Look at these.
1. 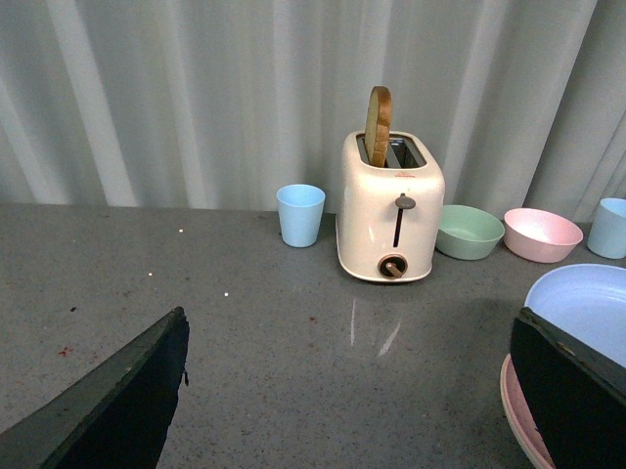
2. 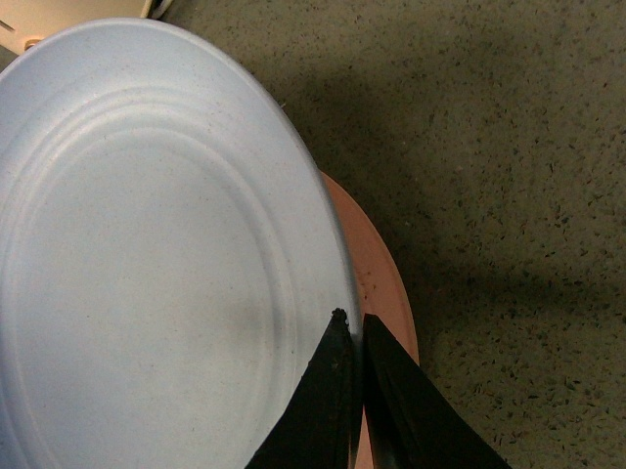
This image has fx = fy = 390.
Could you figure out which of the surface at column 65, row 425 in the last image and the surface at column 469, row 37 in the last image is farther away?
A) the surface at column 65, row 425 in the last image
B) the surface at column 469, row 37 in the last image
B)

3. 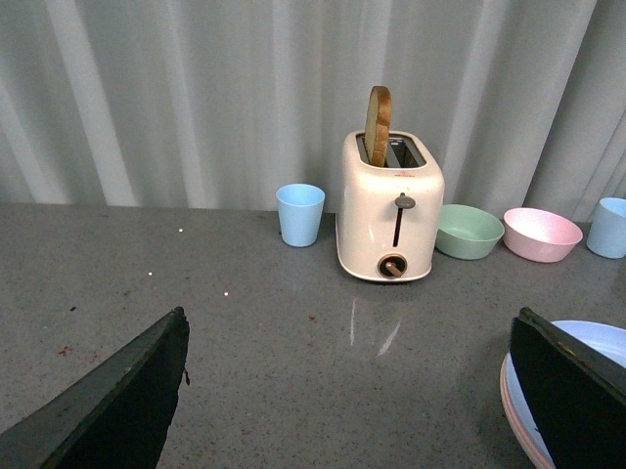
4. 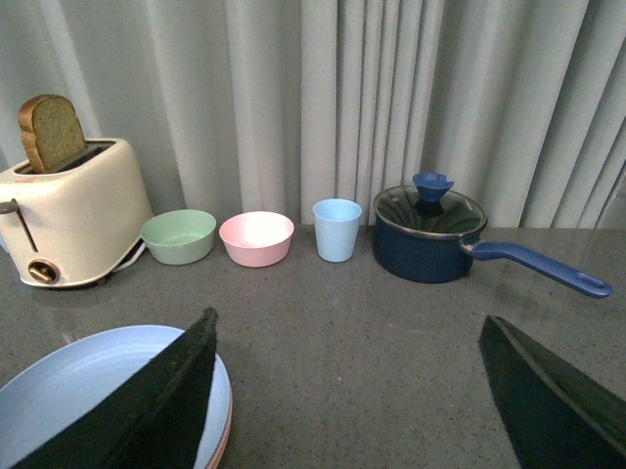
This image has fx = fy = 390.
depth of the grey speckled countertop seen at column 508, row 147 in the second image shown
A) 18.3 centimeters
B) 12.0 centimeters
A)

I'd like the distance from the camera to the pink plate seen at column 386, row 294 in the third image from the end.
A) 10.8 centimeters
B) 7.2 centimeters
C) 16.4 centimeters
C)

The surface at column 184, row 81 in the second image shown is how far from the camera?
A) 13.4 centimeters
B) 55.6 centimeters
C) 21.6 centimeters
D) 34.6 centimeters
A)

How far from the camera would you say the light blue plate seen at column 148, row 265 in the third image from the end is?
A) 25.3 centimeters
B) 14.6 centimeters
B)

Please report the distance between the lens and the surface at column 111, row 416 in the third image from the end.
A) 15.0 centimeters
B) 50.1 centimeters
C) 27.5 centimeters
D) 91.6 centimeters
A)

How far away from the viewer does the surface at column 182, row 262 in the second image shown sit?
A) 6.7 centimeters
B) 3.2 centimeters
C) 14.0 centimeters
C)

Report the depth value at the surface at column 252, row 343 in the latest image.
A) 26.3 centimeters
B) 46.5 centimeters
B)

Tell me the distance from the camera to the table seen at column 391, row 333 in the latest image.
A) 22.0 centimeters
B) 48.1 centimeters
B)

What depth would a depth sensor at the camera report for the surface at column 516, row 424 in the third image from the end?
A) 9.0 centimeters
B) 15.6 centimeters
B)

